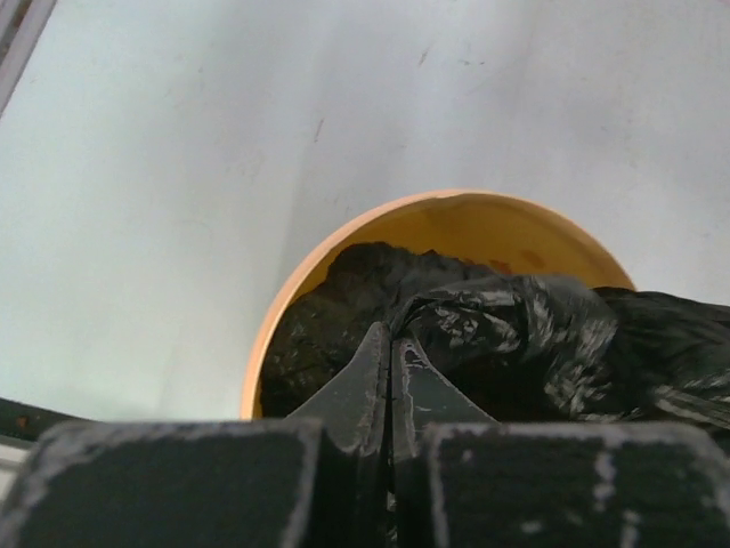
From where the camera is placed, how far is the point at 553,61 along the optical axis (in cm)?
55.1

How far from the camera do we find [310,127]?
19.01 inches

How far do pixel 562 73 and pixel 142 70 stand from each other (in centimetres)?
44.4

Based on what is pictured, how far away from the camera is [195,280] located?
0.452 meters

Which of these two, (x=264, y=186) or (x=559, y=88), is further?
(x=559, y=88)

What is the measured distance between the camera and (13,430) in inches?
16.32

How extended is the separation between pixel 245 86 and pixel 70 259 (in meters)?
0.219

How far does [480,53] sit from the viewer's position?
1.738 feet

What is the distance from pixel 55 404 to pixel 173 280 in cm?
13.8

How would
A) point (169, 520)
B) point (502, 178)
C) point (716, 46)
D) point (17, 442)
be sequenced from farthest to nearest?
1. point (716, 46)
2. point (502, 178)
3. point (17, 442)
4. point (169, 520)

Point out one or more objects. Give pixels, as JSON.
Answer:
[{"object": "bin", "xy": [483, 228]}, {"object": "bag", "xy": [597, 343]}]

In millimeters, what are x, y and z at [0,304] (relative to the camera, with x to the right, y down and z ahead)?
(-297, 25, 417)

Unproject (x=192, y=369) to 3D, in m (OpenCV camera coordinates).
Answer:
(-0.153, 0.085, 0.446)

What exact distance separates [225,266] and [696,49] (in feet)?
2.099

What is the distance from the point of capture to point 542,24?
21.64 inches

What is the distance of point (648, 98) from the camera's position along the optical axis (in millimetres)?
579

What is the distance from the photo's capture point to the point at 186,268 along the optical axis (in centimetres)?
45.1

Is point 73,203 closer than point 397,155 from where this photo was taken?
Yes
